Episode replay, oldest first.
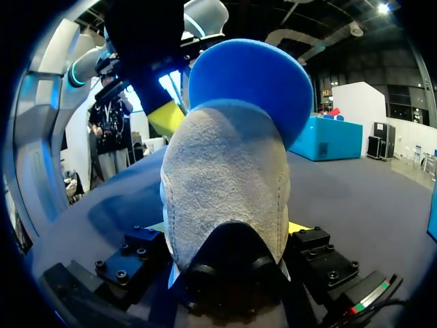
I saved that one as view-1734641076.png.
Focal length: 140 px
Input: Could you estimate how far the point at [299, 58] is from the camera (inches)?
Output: 174.2
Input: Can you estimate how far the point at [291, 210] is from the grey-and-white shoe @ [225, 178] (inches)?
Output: 6.1
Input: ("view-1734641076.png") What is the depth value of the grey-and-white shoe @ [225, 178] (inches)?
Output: 2.6
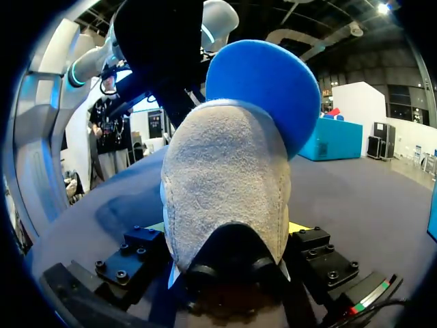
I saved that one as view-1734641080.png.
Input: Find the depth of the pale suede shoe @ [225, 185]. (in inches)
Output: 2.3
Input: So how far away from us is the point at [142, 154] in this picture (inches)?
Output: 127.8
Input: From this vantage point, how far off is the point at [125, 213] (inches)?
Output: 7.0
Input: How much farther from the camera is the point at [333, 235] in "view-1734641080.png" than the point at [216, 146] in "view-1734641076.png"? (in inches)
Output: 1.9
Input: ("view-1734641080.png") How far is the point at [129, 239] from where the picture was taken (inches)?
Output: 2.6
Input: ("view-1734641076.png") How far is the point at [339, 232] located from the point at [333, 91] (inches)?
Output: 248.8
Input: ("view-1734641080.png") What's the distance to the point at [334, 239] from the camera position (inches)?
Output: 4.4
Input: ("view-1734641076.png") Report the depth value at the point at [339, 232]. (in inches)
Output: 4.7
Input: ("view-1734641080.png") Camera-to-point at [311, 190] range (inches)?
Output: 9.0
